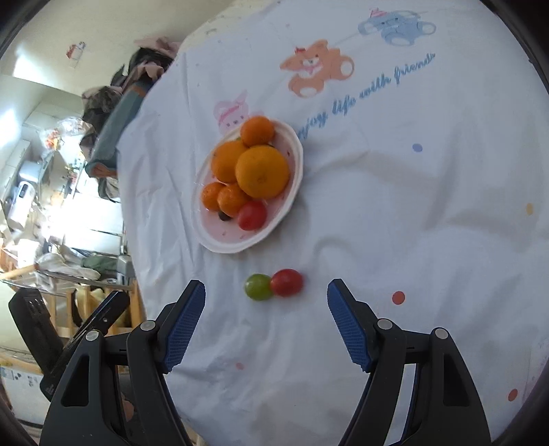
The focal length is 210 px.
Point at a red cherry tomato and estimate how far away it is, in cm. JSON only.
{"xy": [287, 282], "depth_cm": 20.5}
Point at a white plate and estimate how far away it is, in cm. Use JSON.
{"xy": [223, 237], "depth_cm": 28.7}
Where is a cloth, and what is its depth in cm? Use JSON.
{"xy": [422, 197], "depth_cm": 14.5}
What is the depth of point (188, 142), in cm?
40.5
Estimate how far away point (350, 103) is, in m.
0.202
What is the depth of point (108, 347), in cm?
6.0
